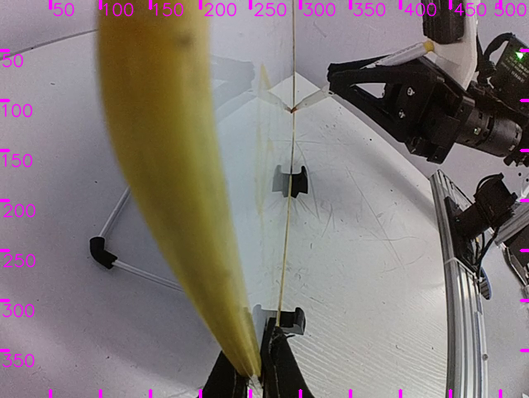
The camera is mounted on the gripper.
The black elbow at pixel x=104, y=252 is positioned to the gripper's left.
